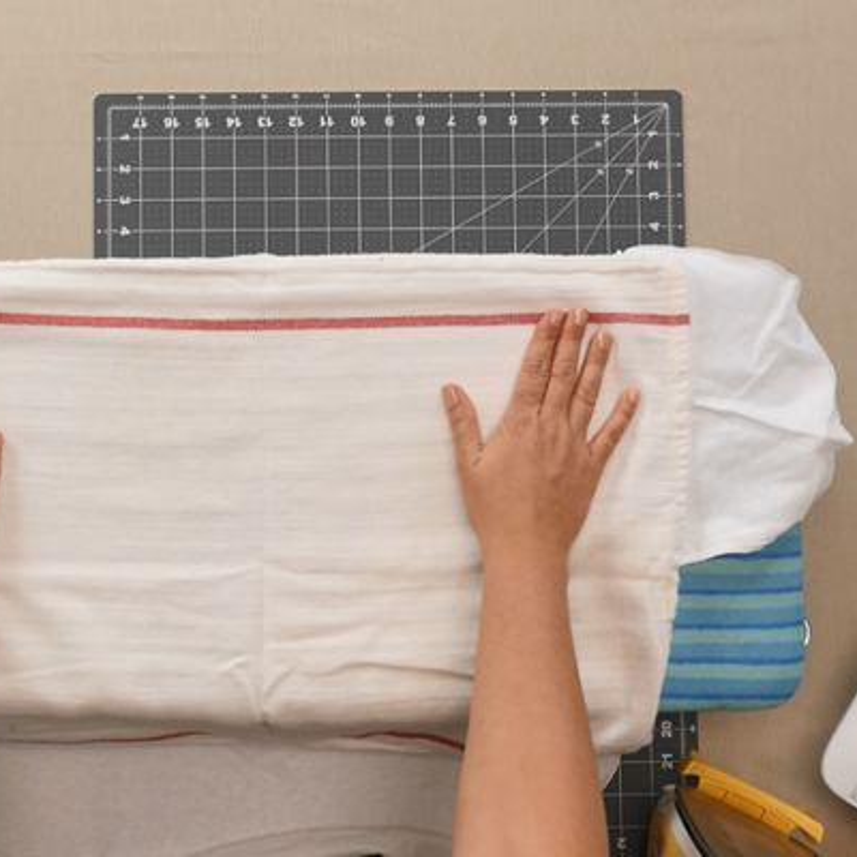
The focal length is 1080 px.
The creased fabric at 268,489 or the black cutting mat edge at 427,99, which one's closer? the creased fabric
